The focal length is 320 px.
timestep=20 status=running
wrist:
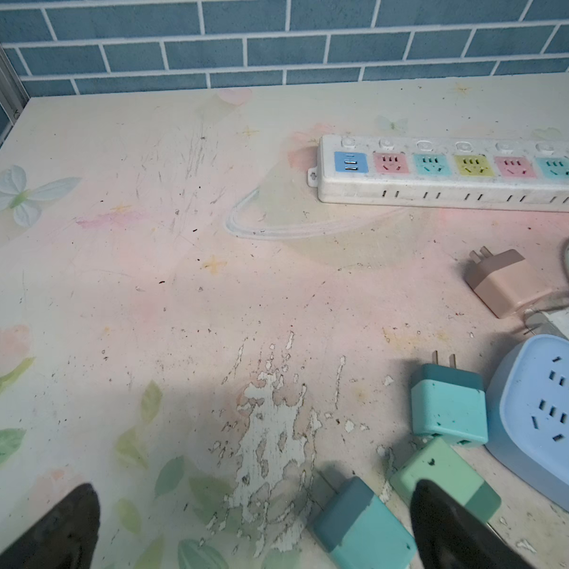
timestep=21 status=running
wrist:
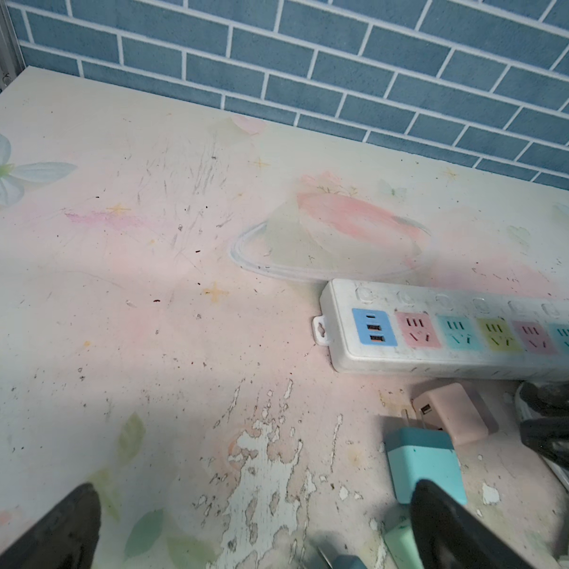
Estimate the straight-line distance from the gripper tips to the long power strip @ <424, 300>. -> 0.271 meters
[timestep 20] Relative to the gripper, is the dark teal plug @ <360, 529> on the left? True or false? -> false
